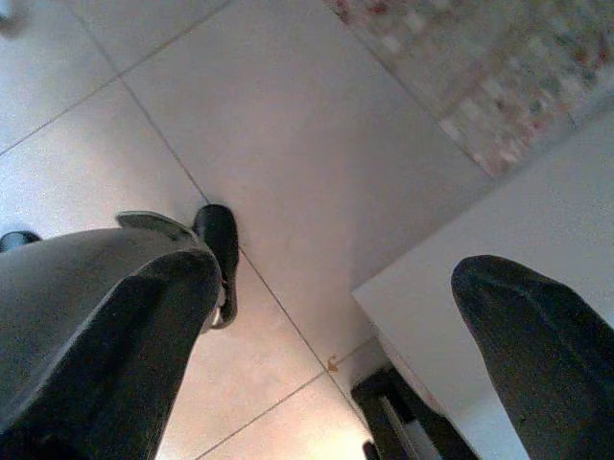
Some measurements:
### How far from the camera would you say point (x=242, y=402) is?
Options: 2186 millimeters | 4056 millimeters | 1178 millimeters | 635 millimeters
635 millimeters

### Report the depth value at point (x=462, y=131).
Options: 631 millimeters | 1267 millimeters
631 millimeters

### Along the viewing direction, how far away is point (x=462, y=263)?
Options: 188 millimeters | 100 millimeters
100 millimeters

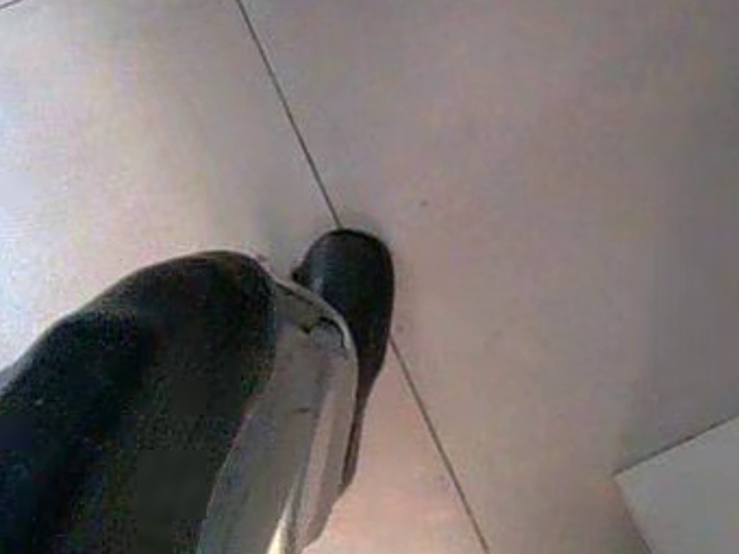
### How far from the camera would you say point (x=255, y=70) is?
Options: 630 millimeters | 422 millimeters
630 millimeters

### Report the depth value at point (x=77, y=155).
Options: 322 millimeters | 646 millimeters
646 millimeters

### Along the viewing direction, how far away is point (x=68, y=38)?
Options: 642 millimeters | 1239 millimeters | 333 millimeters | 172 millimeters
642 millimeters

